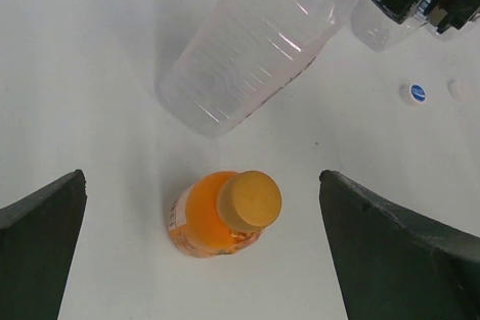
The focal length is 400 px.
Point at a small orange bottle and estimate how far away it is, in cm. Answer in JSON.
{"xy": [226, 211], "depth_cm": 26.7}
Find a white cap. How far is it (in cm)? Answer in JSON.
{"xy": [412, 93], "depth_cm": 52.1}
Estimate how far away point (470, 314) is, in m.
0.06
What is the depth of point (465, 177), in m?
0.52
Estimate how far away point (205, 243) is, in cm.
29.8
